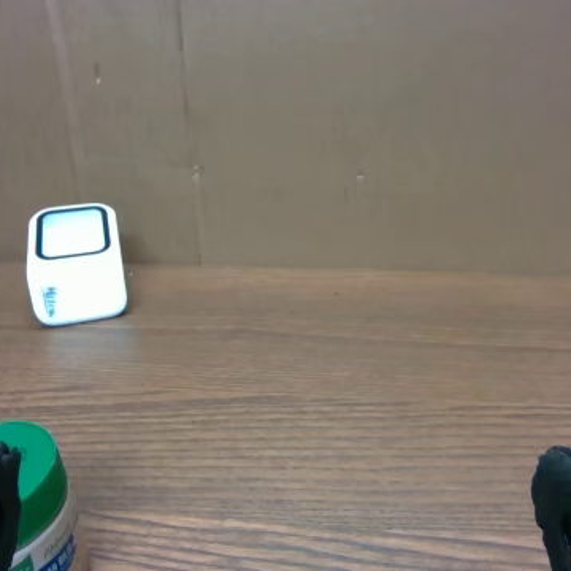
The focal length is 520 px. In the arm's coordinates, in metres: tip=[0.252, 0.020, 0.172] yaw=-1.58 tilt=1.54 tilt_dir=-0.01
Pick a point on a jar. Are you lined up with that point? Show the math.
Jar: at (48, 536)
Going straight down, the gripper lands: below the image
Error right in the image: about -0.111 m
Error up in the image: about 0.085 m
Image right, in the arm's axes = (cos(yaw), sin(yaw)) = (cos(-1.58), sin(-1.58)) = (-0.009, -1.000)
Image up, in the arm's axes = (-sin(yaw), cos(yaw)) = (1.000, -0.009)
Move = error right * image right + error up * image up = -0.111 * (-0.009, -1.000) + 0.085 * (1.000, -0.009) = (0.086, 0.110) m
New position = tip + move = (0.252, 0.020) + (0.086, 0.110) = (0.338, 0.130) m
Length of the move = sqrt(0.086^2 + 0.110^2) = 0.140 m
Lined up (within 0.02 m)? 0.140 >= 0.02, so no
